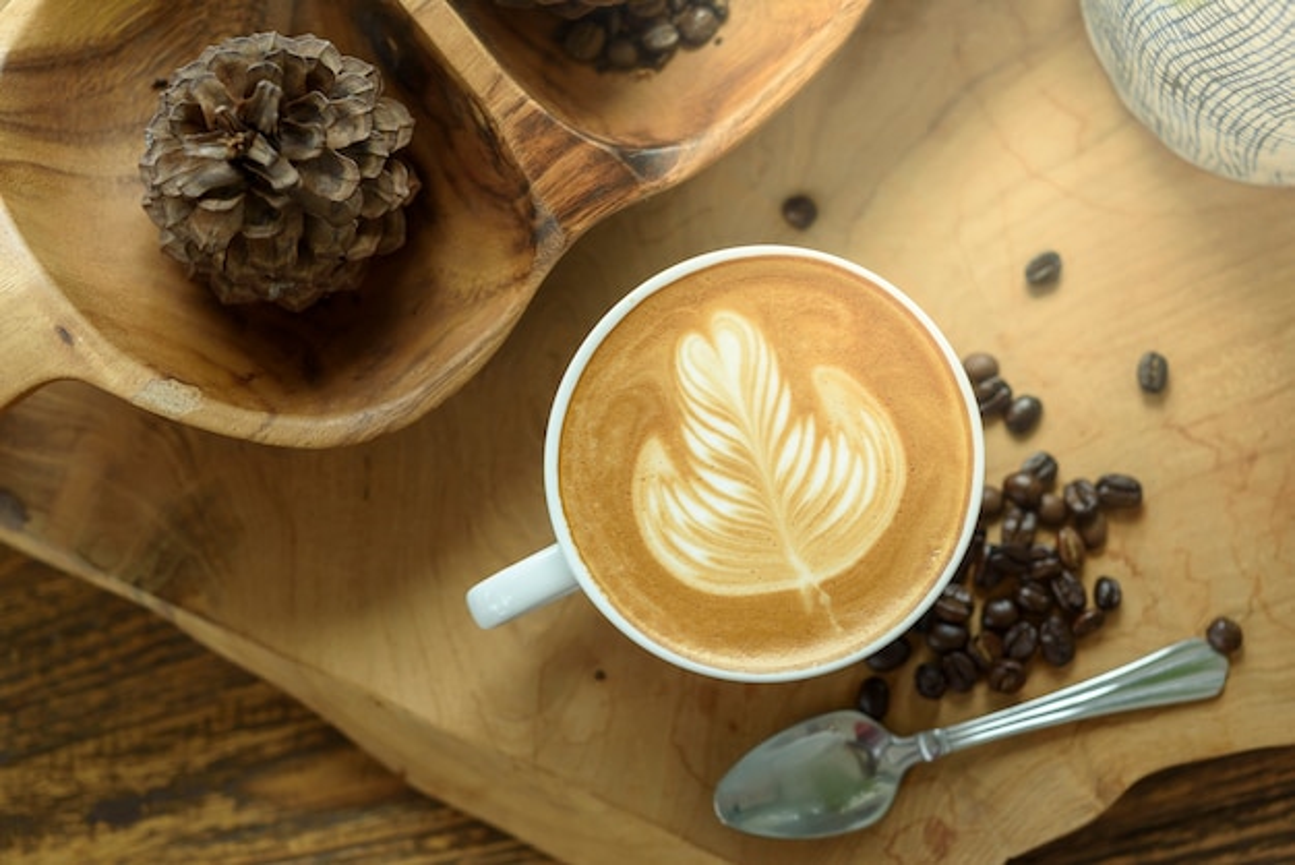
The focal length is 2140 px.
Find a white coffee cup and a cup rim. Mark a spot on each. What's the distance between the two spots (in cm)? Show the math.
White coffee cup: at (754, 468), depth ≈ 49.3 cm
Cup rim: at (598, 340), depth ≈ 49.8 cm
Offset in the image plane ≈ 4.7 cm
Depth offset = 49.8 − 49.3 = 0.5 cm
Total distance = √(offset in the image plane² + depth offset²) = √(4.7² + 0.5²) = 4.7 cm
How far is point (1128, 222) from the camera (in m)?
0.540
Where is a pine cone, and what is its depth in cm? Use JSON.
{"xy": [278, 168], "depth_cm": 47.9}
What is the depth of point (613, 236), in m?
0.543
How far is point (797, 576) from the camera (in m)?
0.493
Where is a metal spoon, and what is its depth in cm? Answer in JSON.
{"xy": [876, 760], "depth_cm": 53.6}
